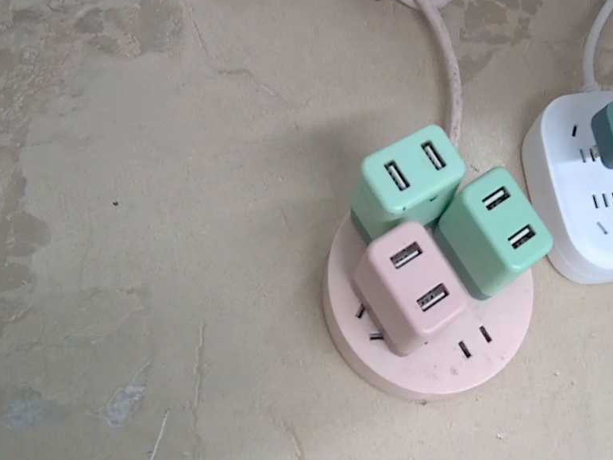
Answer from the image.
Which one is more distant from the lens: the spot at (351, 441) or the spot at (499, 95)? the spot at (499, 95)
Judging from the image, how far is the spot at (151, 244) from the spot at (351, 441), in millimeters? about 127 mm
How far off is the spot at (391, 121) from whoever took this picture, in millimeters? about 305 mm
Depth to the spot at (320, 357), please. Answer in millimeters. about 259 mm
